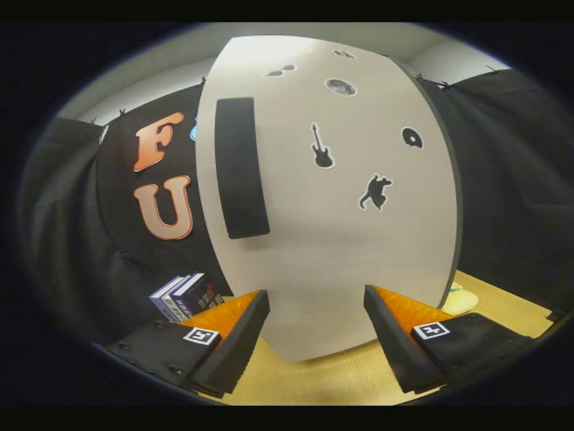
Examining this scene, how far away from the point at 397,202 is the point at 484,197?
106.7cm

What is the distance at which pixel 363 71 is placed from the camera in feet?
0.737

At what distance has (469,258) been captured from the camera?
0.785 meters

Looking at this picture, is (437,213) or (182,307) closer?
(437,213)

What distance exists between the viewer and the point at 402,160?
0.243 meters

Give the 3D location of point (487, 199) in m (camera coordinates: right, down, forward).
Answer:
(1.107, -0.121, 0.731)

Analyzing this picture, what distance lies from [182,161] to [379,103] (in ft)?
2.626

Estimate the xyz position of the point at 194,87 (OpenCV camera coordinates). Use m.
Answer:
(-0.522, -0.776, 0.798)

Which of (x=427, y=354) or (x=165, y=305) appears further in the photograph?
(x=165, y=305)

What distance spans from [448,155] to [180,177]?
88.9cm

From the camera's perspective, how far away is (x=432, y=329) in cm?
6.4

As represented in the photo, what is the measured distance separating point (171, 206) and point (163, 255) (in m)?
0.255

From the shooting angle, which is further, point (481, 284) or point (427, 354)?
point (481, 284)

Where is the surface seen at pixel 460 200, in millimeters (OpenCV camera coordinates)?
(300, -35, 264)

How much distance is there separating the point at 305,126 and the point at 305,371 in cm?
47.9

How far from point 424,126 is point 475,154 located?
1011mm

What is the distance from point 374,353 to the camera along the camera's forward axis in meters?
0.306

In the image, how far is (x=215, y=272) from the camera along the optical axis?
794 millimetres

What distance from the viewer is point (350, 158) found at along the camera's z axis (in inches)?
8.97

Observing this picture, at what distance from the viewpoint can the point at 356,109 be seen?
225 millimetres

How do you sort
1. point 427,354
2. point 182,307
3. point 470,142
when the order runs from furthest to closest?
point 470,142 → point 182,307 → point 427,354

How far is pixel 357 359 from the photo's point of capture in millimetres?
300

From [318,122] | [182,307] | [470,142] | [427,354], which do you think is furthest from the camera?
[470,142]
